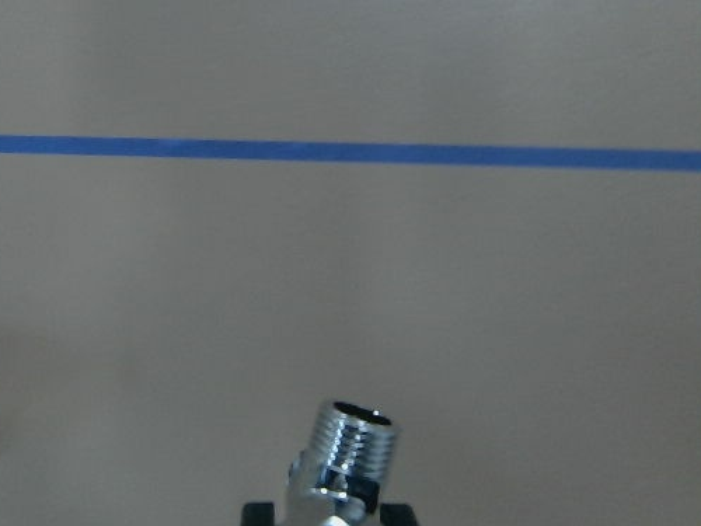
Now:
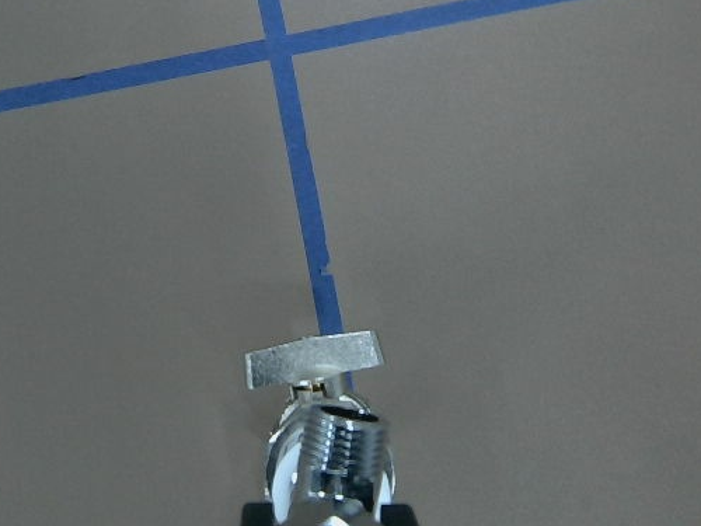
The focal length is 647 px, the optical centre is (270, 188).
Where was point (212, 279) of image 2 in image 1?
out of view
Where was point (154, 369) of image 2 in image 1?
out of view
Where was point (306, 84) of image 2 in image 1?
out of view
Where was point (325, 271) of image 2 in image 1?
out of view
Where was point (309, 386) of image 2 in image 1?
out of view
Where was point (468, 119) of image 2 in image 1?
[82, 237]
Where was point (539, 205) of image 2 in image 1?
[116, 319]
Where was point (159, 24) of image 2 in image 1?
out of view
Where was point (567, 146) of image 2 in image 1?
[149, 278]
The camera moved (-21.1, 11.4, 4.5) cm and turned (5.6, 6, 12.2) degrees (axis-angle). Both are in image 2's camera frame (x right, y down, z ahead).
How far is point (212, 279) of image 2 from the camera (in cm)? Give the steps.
Match in image 1: out of view, so can't triangulate
Depth ≈ 28.2 cm
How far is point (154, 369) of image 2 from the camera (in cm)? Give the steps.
Match in image 1: out of view, so can't triangulate
Depth ≈ 27.9 cm
